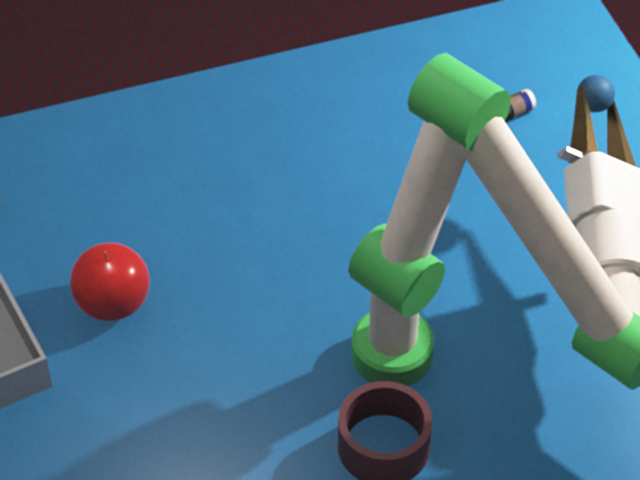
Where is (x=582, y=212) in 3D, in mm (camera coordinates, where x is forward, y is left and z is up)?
(1644, -259, 27)

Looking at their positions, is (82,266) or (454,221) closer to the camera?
(82,266)

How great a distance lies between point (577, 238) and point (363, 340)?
0.862 ft

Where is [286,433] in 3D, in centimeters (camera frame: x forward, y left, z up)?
(166.0, 3.3, -19.3)

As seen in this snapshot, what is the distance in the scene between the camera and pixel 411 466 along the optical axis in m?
1.607

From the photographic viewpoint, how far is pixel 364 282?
160.4 centimetres

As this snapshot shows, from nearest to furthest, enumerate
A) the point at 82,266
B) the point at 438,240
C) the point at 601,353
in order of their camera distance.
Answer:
the point at 601,353, the point at 82,266, the point at 438,240

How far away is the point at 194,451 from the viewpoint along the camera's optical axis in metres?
1.646

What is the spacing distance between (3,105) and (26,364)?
122.9cm

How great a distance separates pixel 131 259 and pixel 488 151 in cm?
41.7

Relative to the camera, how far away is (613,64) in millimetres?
2001

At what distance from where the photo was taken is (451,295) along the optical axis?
69.80 inches

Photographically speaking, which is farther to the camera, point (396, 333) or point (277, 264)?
point (277, 264)

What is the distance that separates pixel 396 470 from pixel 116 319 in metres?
0.341

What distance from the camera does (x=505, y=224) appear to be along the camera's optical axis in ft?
6.028

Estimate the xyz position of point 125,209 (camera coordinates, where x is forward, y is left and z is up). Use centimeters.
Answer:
(185.2, 21.6, 3.4)

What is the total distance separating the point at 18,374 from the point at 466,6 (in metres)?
1.529

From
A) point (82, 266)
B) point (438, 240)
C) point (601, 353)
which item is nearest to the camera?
point (601, 353)

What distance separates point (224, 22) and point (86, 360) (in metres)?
1.326

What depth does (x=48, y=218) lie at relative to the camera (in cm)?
184.3

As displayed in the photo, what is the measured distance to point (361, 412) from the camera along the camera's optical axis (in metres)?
1.658

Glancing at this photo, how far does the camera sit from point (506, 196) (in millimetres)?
1523

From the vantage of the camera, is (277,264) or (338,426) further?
(277,264)
